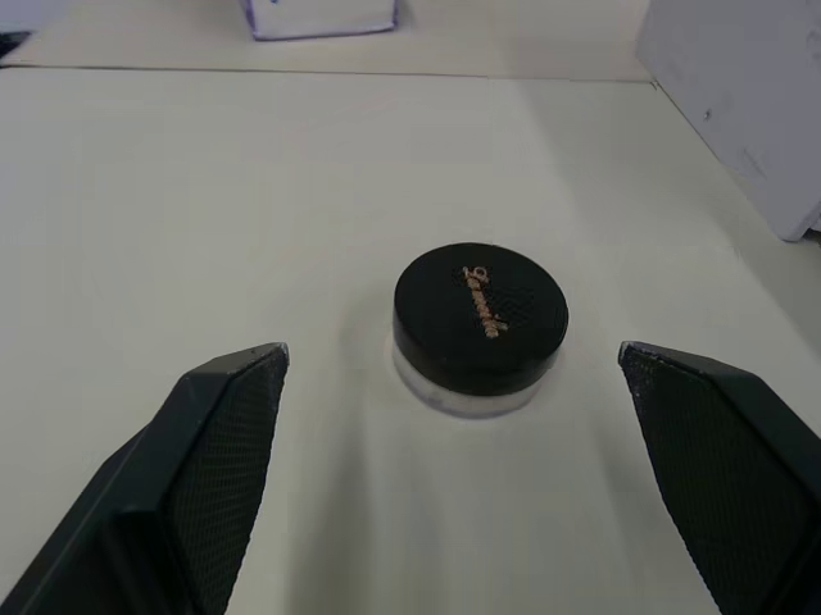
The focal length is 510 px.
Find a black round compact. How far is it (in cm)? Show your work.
Location: (480, 313)
Edges: (394, 330), (565, 330)
Span in pixels = 565 − 394 = 171 px
Physical span ≈ 5.0 cm
Distance = focal length × physical span ÷ span in pixels = 510 × 5.0 ÷ 171 = 14.9 cm
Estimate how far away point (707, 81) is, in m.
0.263
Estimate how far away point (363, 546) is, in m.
0.130
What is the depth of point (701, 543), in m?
0.075
